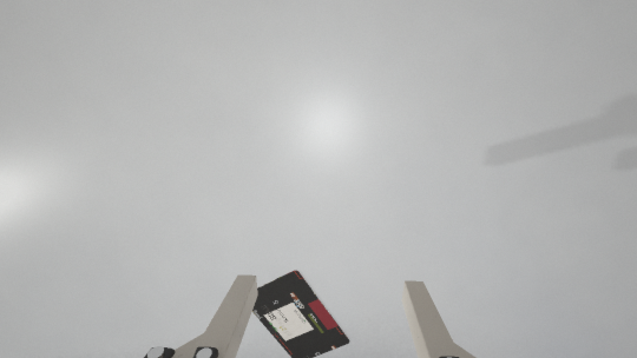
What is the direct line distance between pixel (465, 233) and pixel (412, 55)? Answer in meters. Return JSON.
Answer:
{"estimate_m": 0.126}
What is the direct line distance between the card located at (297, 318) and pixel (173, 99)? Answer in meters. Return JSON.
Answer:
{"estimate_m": 0.186}
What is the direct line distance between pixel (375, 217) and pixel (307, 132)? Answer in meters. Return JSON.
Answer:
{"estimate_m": 0.075}
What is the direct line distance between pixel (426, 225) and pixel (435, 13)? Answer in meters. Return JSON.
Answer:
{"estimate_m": 0.132}
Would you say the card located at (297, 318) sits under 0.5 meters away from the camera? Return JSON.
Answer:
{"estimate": true}
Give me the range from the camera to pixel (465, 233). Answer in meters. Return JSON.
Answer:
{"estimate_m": 0.203}
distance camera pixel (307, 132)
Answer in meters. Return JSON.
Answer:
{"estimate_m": 0.184}
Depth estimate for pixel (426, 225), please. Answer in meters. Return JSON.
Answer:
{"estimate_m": 0.202}
